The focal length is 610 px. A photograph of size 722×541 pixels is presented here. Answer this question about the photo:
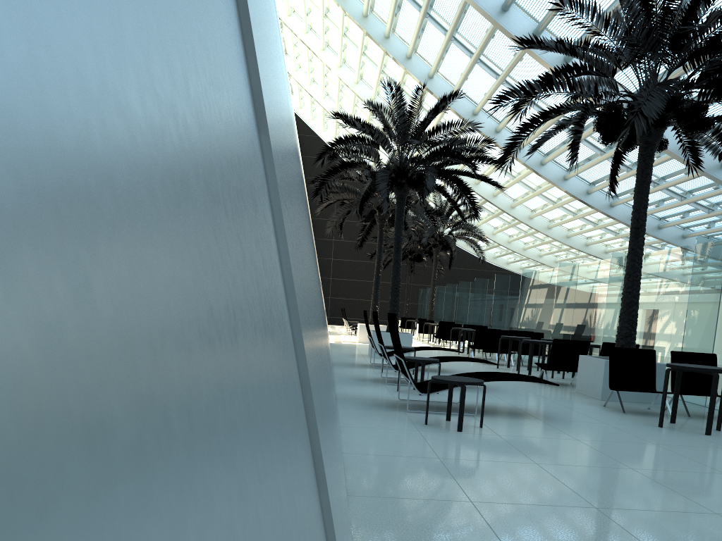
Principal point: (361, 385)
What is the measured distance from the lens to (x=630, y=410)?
28.9 ft

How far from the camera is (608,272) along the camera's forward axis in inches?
533

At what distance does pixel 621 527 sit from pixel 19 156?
12.9 feet

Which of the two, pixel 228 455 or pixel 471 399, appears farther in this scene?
pixel 471 399

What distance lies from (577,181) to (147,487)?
2346 centimetres

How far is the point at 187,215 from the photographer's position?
38 centimetres

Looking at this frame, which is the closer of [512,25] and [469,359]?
[469,359]

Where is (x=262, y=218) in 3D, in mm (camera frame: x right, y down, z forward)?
(-154, -261, 960)

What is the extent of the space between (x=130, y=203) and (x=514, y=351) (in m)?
17.6

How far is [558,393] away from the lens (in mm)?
10299

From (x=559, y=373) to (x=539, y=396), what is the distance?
16.1ft

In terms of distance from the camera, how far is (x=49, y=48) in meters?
0.20

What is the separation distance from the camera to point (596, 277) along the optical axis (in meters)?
14.1

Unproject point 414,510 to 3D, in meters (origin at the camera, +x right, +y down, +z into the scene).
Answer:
(0.32, 0.76, 3.69)

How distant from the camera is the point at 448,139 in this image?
13972 millimetres

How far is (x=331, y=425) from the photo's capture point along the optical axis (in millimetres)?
2548

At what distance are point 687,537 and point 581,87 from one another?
8.42 metres

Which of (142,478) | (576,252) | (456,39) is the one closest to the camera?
(142,478)

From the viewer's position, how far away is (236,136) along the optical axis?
0.76 m

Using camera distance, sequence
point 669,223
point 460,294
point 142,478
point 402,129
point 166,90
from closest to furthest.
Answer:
point 142,478
point 166,90
point 402,129
point 669,223
point 460,294

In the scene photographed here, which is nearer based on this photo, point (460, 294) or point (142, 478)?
point (142, 478)

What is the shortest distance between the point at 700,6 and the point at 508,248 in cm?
2441

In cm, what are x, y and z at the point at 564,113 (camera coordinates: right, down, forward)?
(338, -452, 1021)
